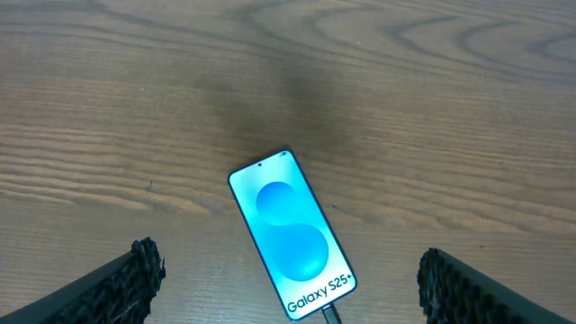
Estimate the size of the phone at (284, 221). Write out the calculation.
True span ~ 15.5 cm
Opposite edges: (255, 163), (325, 304)
Span in the image = sqrt((325 - 255)**2 + (304 - 163)**2) = 157 px
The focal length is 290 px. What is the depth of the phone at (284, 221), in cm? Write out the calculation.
Distance from the camera = focal length * true span / span in the image = 290 * 15.5 / 157 = 28.6 cm
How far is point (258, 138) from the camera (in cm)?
32.7
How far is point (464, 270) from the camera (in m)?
0.078
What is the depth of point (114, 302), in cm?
8.0
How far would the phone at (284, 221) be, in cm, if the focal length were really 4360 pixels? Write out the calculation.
Distance from the camera = focal length * true span / span in the image = 4360 * 15.5 / 157 = 430.4 cm
